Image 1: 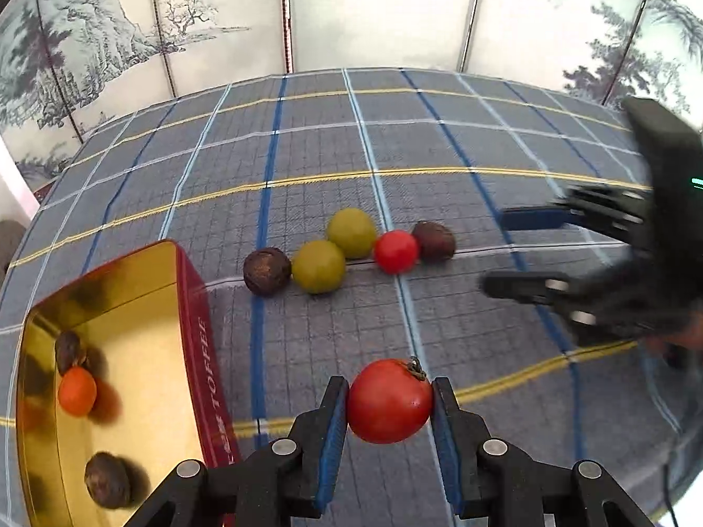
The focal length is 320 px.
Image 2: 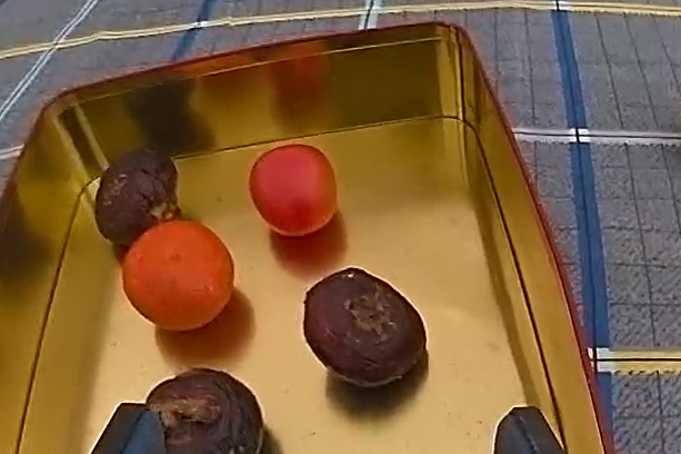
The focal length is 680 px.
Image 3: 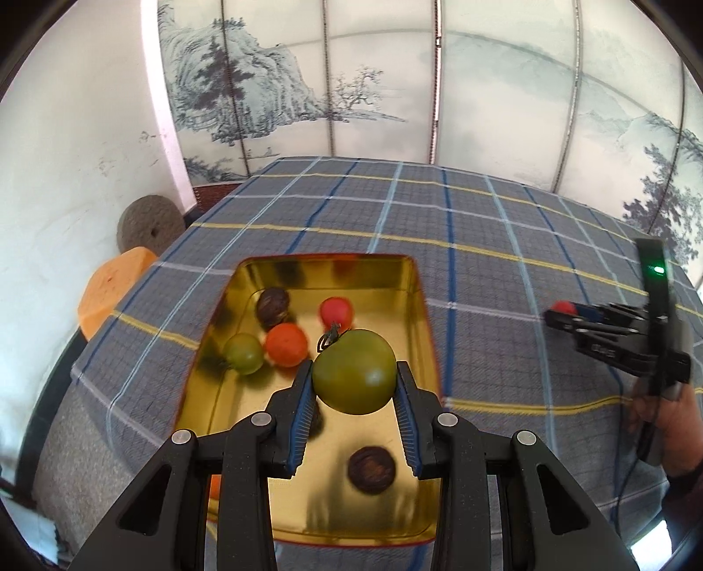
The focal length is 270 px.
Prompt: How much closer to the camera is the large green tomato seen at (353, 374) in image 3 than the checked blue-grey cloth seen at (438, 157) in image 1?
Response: 22.7 cm

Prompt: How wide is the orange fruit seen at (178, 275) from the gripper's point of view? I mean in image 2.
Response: 3.8 cm

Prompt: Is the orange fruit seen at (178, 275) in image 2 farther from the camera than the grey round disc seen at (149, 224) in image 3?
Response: no

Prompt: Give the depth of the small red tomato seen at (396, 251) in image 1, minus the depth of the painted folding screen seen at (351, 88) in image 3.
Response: -62.1 cm

